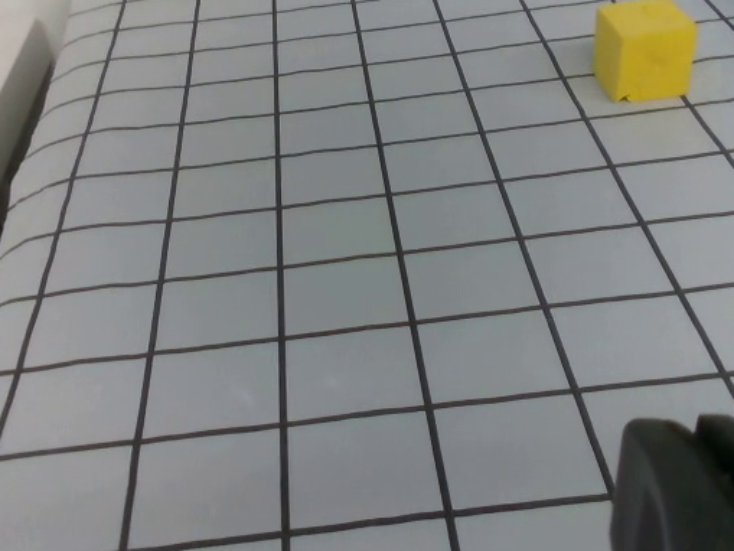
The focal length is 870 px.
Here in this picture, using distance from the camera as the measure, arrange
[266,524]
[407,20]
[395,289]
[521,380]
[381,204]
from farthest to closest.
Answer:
[407,20] → [381,204] → [395,289] → [521,380] → [266,524]

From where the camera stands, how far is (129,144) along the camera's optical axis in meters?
0.438

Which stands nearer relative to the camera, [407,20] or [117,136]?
[117,136]

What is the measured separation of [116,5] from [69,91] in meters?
0.115

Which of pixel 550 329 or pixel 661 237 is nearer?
pixel 550 329

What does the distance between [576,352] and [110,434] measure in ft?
0.529

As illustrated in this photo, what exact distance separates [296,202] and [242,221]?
2.6cm

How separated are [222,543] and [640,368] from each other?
0.487 ft

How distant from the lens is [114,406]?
30.5 cm

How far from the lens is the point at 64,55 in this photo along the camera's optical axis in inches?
20.67

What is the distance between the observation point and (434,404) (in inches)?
11.59

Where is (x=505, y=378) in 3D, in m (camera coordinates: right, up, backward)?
(0.047, -0.035, -0.301)

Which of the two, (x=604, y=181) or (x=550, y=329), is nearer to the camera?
(x=550, y=329)

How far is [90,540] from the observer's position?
0.264 m

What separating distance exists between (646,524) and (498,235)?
0.265 metres

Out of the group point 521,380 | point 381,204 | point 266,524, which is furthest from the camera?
point 381,204

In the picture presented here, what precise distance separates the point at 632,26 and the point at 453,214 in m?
0.130

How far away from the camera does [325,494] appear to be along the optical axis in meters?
0.271

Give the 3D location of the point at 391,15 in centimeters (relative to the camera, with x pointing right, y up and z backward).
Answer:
(1.5, 15.8, -52.9)

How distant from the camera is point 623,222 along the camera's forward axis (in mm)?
360

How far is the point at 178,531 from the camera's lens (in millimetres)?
265

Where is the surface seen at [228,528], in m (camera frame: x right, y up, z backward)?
(-0.041, -0.076, -0.264)

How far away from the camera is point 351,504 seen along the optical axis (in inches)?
10.53
